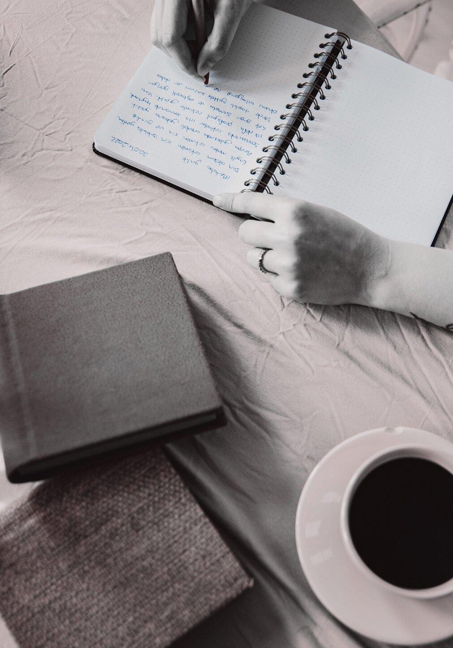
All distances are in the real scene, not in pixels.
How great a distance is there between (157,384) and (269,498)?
16 cm

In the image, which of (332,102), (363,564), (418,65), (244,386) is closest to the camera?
(363,564)

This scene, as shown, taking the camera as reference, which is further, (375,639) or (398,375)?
(398,375)

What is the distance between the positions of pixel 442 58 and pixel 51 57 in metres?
1.19

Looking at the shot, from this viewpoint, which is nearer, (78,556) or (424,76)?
(78,556)

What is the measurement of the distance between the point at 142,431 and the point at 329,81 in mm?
473

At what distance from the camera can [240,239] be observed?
60 cm

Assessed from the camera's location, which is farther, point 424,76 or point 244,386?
point 424,76

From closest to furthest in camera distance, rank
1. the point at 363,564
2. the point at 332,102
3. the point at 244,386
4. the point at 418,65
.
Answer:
1. the point at 363,564
2. the point at 244,386
3. the point at 332,102
4. the point at 418,65

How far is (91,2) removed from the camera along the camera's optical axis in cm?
71

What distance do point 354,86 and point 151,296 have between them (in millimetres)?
372

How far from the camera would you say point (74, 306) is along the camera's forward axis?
51cm

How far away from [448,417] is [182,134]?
0.43 meters

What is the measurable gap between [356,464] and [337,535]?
0.06 m

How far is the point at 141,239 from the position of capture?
60 cm

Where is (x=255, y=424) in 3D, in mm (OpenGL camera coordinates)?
(29, -101, -529)

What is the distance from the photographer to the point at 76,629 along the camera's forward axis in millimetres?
424

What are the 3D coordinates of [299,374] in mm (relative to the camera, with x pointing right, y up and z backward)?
(75, -52, -546)

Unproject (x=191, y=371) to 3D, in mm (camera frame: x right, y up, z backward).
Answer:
(-31, -42, -473)

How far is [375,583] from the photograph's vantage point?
41 cm

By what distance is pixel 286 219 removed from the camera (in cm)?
55

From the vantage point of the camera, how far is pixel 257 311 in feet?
1.88

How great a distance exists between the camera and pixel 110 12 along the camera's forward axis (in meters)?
0.71
